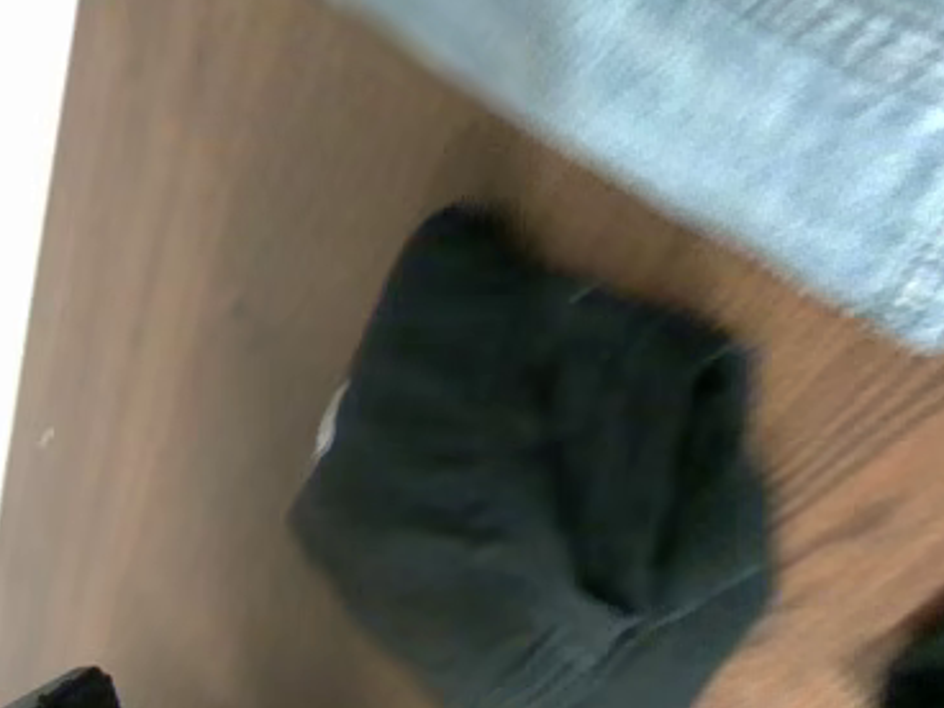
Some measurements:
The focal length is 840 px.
Is the black garment at x=529, y=514 more than 300 mm in width? Yes or no? no
closer one? the black garment at x=529, y=514 / the blue garment at x=881, y=111 the blue garment
Compute the norm of the vector from the black garment at x=529, y=514 to the blue garment at x=881, y=111. Answer in millimetres. approximately 138 mm
